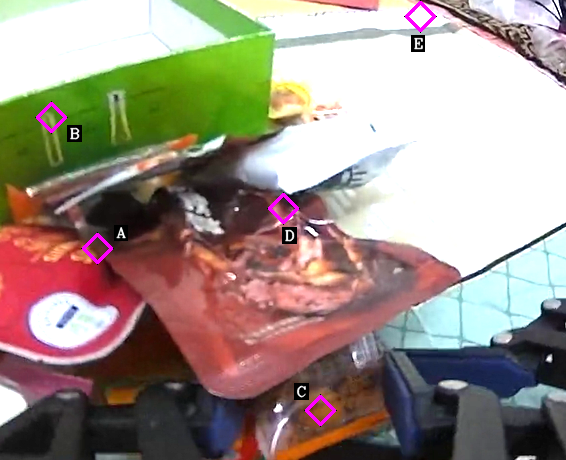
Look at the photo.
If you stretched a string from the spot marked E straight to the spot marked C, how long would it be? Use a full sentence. From the spot marked E to the spot marked C it is 0.507m.
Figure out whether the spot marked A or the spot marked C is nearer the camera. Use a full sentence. From the camera's viewpoint, the closer of the spot marked C and the spot marked A is the spot marked C.
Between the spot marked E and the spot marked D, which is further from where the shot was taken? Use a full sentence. For the spot marked D versus the spot marked E, the deeper object is the spot marked E.
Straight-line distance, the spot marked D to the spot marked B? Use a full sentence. Going straight from the spot marked D to the spot marked B covers 0.122m.
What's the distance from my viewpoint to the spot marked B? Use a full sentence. From the lens, the spot marked B is about 0.216m away.
